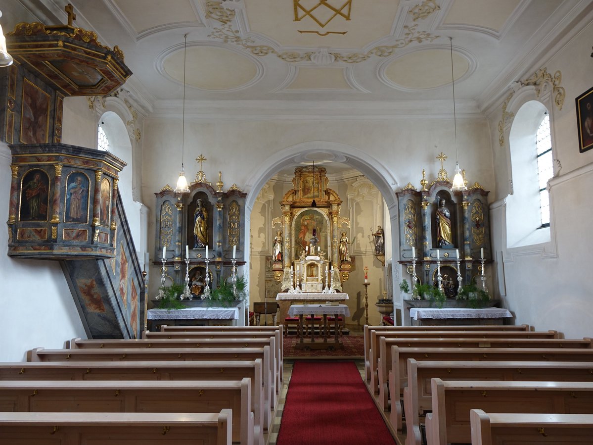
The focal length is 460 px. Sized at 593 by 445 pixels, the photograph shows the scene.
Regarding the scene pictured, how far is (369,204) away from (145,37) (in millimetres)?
11076

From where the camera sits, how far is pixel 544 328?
844cm

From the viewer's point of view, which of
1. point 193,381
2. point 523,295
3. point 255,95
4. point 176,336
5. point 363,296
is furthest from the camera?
point 363,296

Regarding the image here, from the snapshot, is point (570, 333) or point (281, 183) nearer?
point (570, 333)

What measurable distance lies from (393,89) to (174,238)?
20.1ft

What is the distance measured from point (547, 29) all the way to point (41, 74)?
7.85 meters

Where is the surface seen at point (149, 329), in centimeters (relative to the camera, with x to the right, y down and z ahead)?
(-322, 235, 1017)

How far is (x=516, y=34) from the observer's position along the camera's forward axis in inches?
322

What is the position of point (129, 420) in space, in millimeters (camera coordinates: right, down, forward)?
(-872, 1035, 2430)

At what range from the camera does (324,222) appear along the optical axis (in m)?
17.7

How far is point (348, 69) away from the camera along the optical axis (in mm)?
9710

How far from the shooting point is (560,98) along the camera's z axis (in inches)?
310

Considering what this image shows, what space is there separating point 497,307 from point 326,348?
4.00 meters

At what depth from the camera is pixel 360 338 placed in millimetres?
13171

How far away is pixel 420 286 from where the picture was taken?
10413 millimetres

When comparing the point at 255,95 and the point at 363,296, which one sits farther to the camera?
the point at 363,296

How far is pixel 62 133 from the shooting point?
7139mm

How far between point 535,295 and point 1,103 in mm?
9065

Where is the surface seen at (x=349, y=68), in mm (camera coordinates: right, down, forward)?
(1102, -3212, 9671)

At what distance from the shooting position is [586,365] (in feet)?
12.9

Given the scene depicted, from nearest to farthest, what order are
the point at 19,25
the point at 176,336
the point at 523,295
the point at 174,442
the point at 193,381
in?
the point at 174,442 < the point at 193,381 < the point at 19,25 < the point at 176,336 < the point at 523,295

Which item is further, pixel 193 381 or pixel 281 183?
pixel 281 183

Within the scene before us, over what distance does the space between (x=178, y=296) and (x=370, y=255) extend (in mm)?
8589
